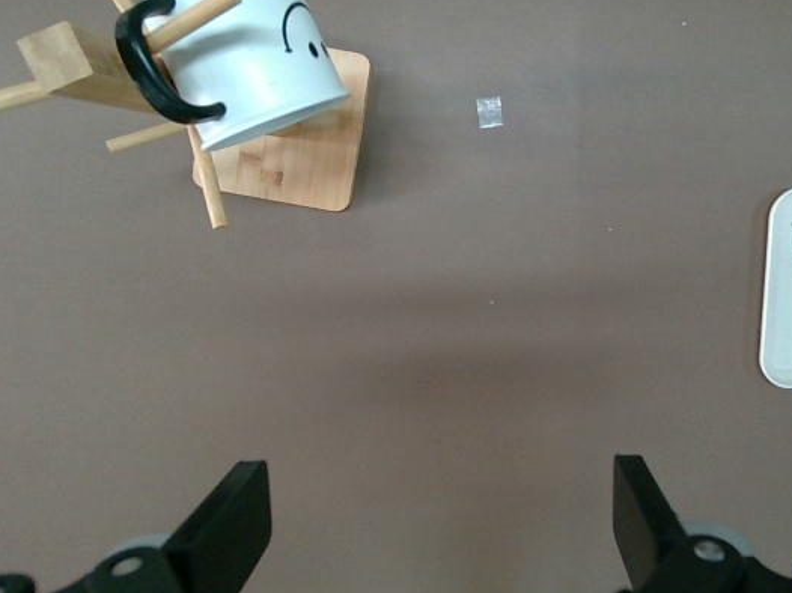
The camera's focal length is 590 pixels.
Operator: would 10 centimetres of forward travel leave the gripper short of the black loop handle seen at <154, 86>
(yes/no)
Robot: Yes.
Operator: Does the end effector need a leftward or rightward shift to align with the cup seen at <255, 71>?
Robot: Left.
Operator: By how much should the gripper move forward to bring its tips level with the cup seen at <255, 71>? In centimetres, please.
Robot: 16.0 centimetres.
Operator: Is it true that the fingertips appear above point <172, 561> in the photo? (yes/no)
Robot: Yes.
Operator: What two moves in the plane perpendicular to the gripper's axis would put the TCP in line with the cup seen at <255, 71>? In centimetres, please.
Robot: 11.2 centimetres left / 14.5 centimetres up.
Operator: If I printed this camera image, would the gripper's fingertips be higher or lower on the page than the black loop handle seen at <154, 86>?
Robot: Lower.
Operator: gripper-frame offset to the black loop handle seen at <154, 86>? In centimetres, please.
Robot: 15.1 centimetres left / 13.1 centimetres up / 13.1 centimetres forward.
